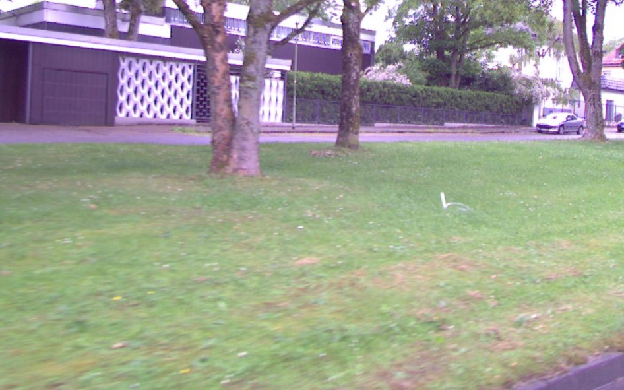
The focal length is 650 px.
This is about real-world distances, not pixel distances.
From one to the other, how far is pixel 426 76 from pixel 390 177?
1384 inches

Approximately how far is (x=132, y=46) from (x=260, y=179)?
62.1 feet

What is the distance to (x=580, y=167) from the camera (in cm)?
1345

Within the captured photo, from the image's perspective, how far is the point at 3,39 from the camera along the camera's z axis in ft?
80.7

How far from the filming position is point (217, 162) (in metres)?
9.78

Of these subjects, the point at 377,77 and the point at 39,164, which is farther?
the point at 377,77

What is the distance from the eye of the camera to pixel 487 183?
35.4 ft

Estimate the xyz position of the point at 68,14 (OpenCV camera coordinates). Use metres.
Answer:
(-11.23, -8.02, 30.44)

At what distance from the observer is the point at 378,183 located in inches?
404

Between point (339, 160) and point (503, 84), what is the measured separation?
3497 cm

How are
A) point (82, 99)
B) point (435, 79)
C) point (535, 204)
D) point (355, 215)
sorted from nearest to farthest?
point (355, 215) → point (535, 204) → point (82, 99) → point (435, 79)

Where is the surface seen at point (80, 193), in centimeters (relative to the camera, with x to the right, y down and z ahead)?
(-272, -4, 803)

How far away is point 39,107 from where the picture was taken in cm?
2457

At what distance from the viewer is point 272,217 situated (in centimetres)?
692

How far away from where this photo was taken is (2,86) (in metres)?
25.3

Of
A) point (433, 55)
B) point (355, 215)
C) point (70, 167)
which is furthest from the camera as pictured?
point (433, 55)

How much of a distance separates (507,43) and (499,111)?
18.4ft

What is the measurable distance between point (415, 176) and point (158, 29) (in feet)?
82.5

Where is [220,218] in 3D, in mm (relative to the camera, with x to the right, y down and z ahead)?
(-889, 208, 6613)

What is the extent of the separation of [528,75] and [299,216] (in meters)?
42.6

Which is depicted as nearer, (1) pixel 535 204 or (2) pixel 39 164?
(1) pixel 535 204

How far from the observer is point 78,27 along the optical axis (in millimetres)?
30768

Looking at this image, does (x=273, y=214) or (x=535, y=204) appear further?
(x=535, y=204)
